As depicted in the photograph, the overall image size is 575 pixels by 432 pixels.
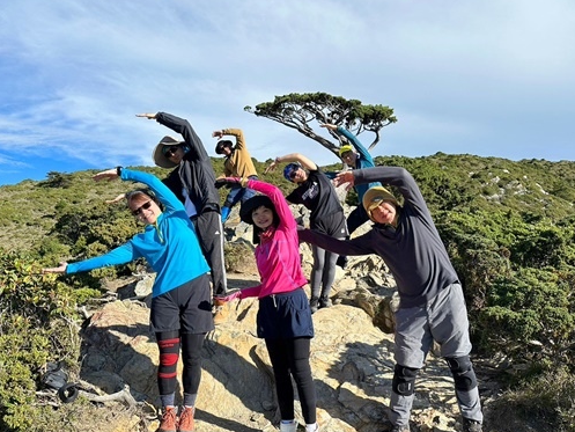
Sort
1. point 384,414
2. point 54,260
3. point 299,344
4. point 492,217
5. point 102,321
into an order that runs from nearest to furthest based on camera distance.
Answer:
point 299,344
point 384,414
point 102,321
point 54,260
point 492,217

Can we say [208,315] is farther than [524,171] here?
No

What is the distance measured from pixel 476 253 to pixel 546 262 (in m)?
1.41

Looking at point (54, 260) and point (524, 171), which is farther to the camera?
point (524, 171)

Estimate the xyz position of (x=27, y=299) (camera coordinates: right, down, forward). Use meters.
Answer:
(-2.27, 0.73, 4.33)

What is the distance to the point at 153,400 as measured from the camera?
14.5 ft

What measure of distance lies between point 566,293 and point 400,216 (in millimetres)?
2102

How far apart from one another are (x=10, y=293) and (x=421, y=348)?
11.5 ft

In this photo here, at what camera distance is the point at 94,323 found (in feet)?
17.3

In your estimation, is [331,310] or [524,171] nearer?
[331,310]

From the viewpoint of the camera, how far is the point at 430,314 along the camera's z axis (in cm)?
349

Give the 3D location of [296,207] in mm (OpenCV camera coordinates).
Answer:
(243, -207, 12809)

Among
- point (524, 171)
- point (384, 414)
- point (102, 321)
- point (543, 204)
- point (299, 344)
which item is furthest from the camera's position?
point (524, 171)

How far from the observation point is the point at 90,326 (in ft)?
17.3

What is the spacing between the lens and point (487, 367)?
15.9 feet

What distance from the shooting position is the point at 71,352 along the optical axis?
4.20m

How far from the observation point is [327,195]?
494 centimetres

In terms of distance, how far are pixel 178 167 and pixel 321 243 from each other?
5.83 feet

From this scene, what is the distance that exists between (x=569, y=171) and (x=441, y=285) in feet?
108

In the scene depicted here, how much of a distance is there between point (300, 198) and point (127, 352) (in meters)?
2.29

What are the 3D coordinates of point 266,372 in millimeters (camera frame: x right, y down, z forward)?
(-198, 1491, 4676)

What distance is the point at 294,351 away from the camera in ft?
11.3

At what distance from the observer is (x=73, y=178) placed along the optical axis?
112ft
